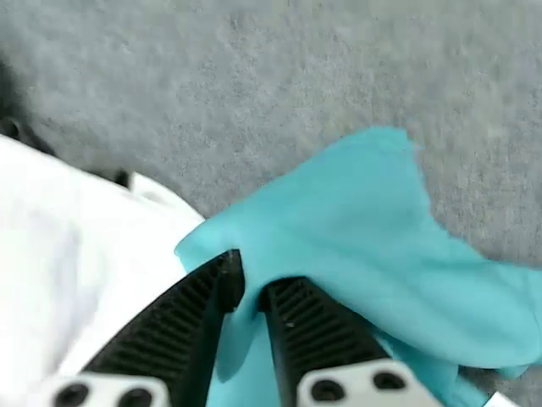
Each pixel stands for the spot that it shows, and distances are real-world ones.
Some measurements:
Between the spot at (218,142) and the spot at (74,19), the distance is 107 millimetres.
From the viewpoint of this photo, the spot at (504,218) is 241 millimetres away.
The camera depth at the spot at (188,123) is 223 millimetres.
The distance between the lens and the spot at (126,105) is 219 millimetres.
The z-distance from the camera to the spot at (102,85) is 218 millimetres.
